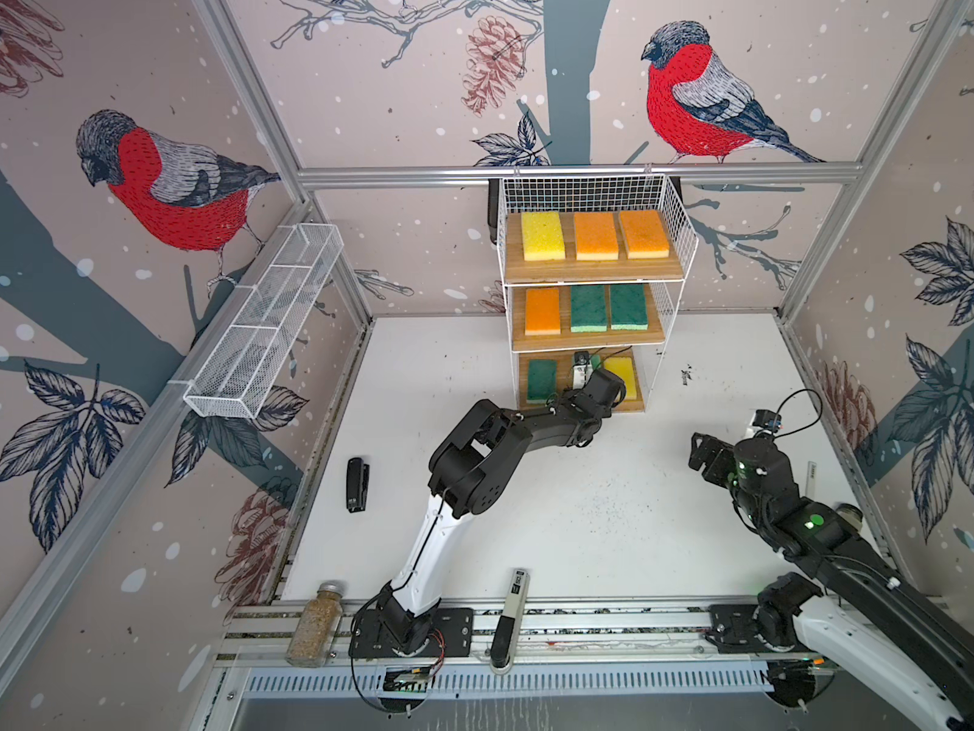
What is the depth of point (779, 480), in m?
0.590
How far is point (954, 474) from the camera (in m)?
0.739
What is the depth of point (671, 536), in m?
0.856
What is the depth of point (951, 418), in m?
0.742
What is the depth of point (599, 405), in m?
0.815
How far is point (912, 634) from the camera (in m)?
0.464
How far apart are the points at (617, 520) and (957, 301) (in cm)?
69.2
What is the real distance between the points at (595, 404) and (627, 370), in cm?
29.1
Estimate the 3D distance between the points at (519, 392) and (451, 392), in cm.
17.1
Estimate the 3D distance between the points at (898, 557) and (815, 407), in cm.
33.4
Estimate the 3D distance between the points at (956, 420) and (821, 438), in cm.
28.0
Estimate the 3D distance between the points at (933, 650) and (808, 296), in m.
0.913
